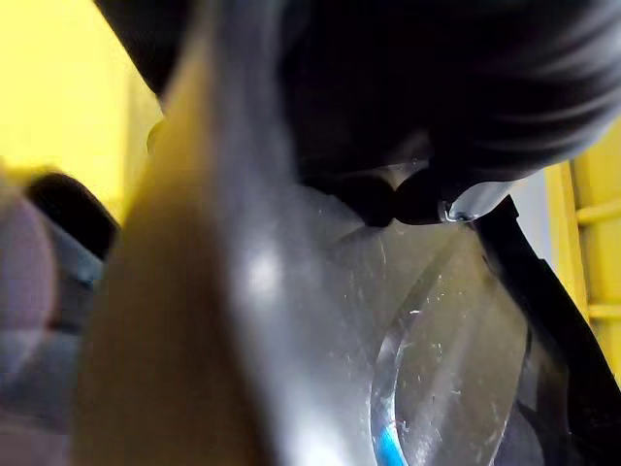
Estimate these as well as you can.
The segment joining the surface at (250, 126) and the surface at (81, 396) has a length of 0.092m.
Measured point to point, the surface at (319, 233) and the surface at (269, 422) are 0.068m apart.
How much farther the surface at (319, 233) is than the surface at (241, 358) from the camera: 0.043m.
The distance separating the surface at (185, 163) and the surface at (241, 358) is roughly 0.059m.
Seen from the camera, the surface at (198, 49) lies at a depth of 0.072m.
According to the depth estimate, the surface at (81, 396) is 0.084m from the camera.
